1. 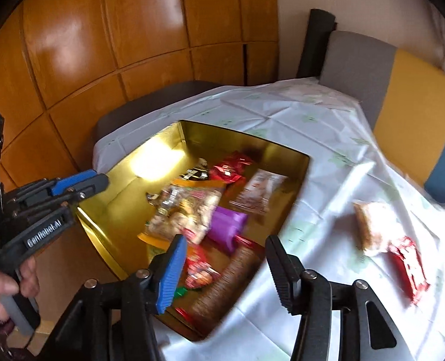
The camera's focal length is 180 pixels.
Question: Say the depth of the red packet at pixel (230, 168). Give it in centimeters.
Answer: 28.8cm.

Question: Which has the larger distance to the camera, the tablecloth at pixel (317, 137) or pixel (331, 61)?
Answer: Pixel (331, 61).

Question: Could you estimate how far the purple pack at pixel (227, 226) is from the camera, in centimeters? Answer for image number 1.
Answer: 19.8cm.

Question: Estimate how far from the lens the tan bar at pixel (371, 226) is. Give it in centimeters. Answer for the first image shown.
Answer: 18.3cm.

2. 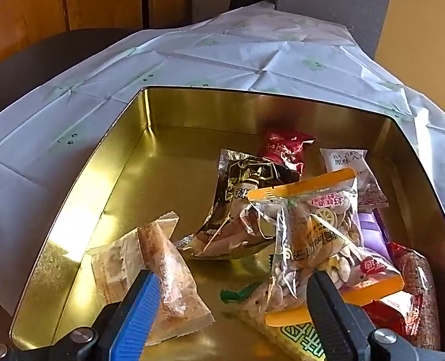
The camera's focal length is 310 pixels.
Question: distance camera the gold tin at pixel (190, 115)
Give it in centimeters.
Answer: 32.2cm.

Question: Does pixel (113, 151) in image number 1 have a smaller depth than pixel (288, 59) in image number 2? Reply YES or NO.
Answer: YES.

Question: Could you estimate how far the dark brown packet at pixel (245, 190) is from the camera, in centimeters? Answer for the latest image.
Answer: 21.3cm.

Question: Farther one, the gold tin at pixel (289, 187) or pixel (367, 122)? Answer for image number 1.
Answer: Pixel (367, 122).

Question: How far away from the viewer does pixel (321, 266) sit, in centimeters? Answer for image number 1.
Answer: 18.2cm.

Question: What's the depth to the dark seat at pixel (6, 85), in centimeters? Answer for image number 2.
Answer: 45.1cm.

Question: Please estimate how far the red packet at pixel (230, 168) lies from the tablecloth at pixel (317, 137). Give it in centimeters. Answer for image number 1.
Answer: 22.6cm.

